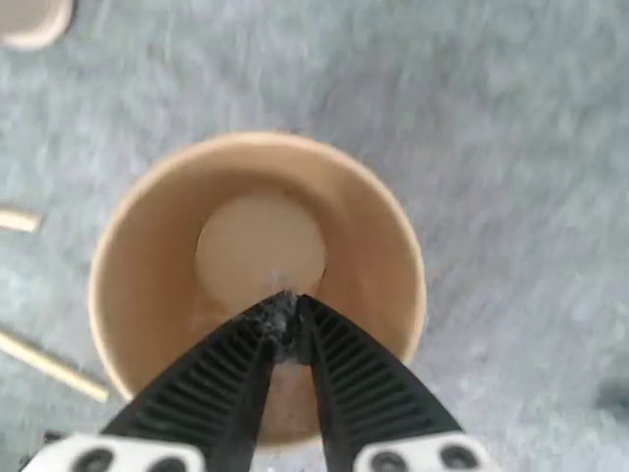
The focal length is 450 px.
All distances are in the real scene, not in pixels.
Q: Distance, the spot at <306, 66> to the spot at <378, 447>?
A: approximately 13.4 centimetres
Q: In terms of depth, which comes first from the camera: the spot at <79, 389> or the spot at <378, 447>?
A: the spot at <378, 447>
Q: Less than 50 centimetres between the lens and the spot at <590, 390>? True or false?
A: true
